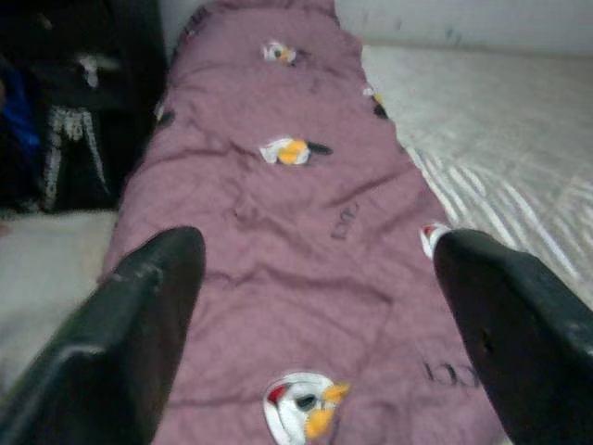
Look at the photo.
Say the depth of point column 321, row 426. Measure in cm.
34.5 centimetres
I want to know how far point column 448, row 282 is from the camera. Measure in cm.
9.4 centimetres
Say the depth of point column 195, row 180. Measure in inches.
25.0 inches
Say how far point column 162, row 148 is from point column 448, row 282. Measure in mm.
701 millimetres
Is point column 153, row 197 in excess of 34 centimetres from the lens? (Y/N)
Y
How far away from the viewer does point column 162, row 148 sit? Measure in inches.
28.0 inches
